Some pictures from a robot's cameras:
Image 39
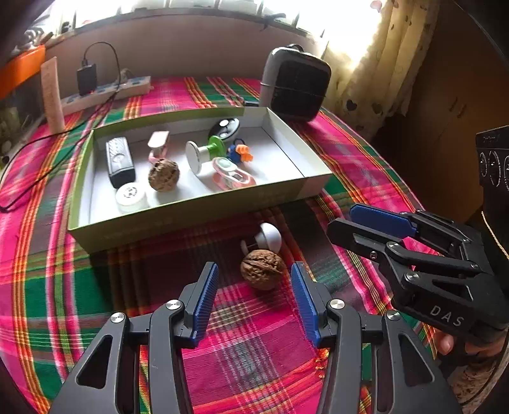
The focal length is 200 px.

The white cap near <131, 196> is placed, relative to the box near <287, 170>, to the left in this shot.
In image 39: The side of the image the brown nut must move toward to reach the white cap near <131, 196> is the left.
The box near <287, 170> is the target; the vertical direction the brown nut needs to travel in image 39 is up.
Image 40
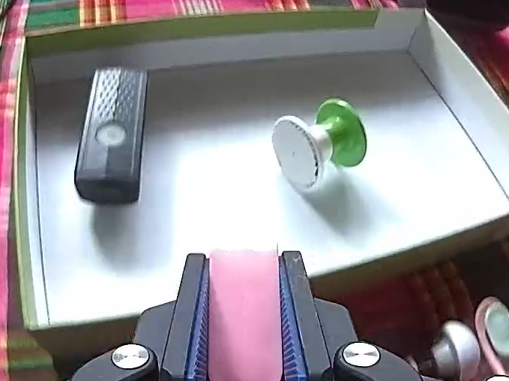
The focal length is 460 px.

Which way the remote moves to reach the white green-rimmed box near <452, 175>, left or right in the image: right.
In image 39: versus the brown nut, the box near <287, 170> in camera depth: farther
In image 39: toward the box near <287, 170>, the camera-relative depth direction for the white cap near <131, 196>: farther
